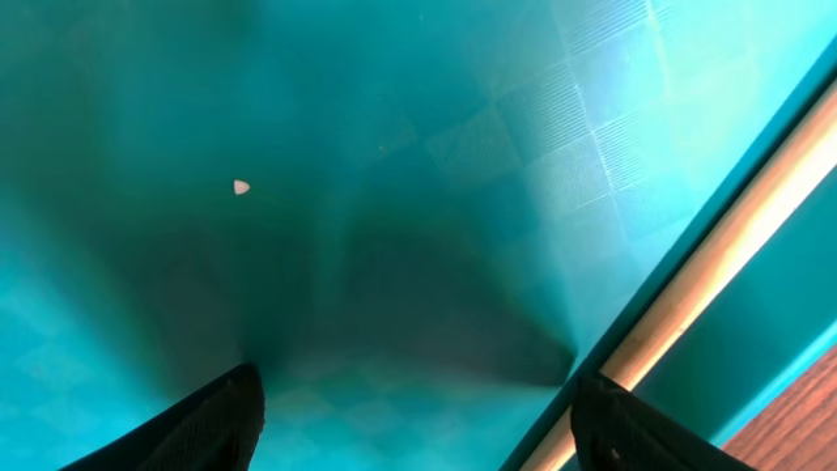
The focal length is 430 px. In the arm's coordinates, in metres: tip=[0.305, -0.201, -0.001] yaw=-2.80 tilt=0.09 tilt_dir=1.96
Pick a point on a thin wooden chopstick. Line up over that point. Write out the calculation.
Thin wooden chopstick: at (803, 161)
Going straight down, the gripper lands at: (415, 374)
Error right in the image ≈ 0.064 m
Error up in the image ≈ 0.052 m
Image right, in the arm's axes = (cos(yaw), sin(yaw)) = (cos(-2.80), sin(-2.80)) = (-0.942, -0.335)
Image up, in the arm's axes = (-sin(yaw), cos(yaw)) = (0.335, -0.942)
Move = error right × image right + error up × image up = 0.064 × (-0.942, -0.335) + 0.052 × (0.335, -0.942) = (-0.043, -0.070) m
Target = tip + move = (0.305, -0.201) + (-0.043, -0.070) = (0.262, -0.271) m
Length of the move = √((-0.043)² + (-0.070)²) = 0.082 m
Lined up before moving (within 0.02 m)? 0.082 ≥ 0.02, so no
